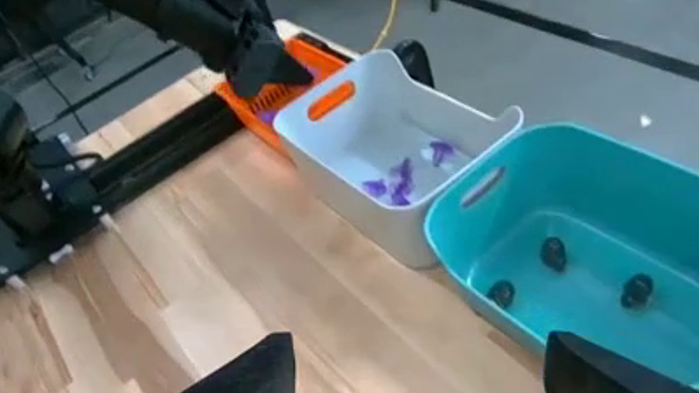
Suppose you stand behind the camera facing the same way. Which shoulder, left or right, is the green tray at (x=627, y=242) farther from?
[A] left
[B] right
[A] left
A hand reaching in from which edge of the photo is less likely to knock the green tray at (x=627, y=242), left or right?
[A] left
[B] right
[A] left
